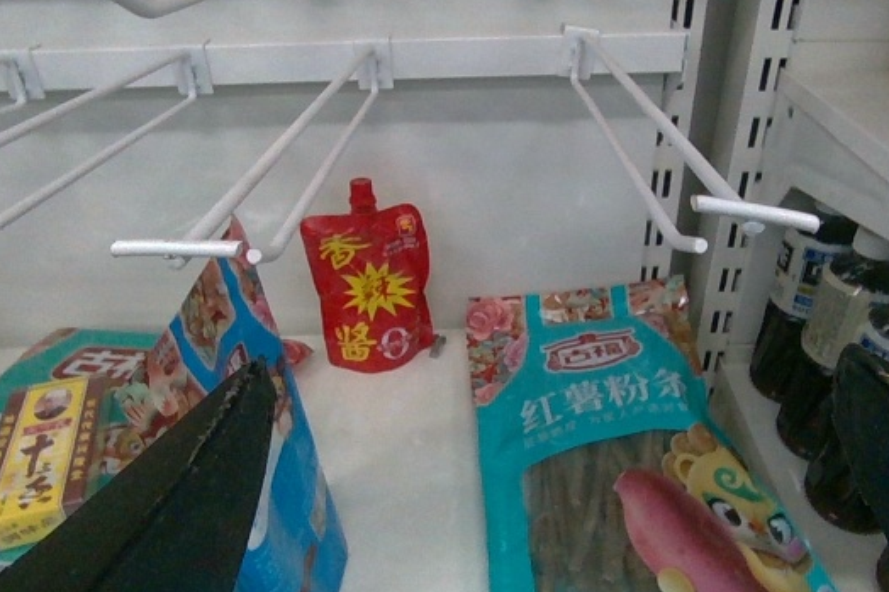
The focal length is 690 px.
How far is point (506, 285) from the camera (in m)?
0.623
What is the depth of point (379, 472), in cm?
49.5
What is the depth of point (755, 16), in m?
0.520
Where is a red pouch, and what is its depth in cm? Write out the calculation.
Pixel: (365, 253)
Opposite edges: (316, 286), (429, 261)
Apparent size = sqrt((429 - 316)^2 + (286 - 261)^2) = 116 px
Actual size: about 9.3 cm
Depth = focal length * actual size / apparent size = 690 * 9.3 / 116 = 55.3 cm
